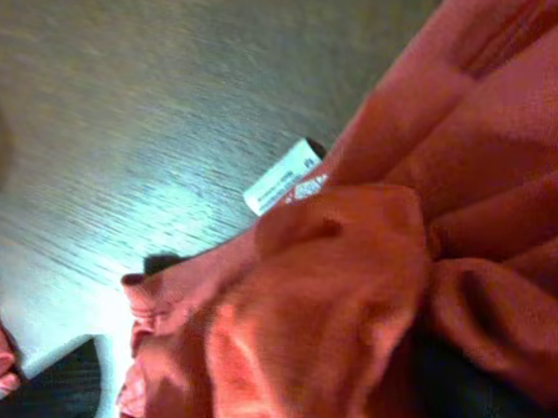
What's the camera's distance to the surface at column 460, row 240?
approx. 8.9 centimeters
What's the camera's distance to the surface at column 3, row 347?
approx. 28.7 centimeters
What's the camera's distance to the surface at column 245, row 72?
approx. 13.0 centimeters
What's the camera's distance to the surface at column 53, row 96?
approx. 16.8 centimeters
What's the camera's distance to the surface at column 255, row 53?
approx. 12.6 centimeters
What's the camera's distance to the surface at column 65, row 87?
approx. 16.3 centimeters
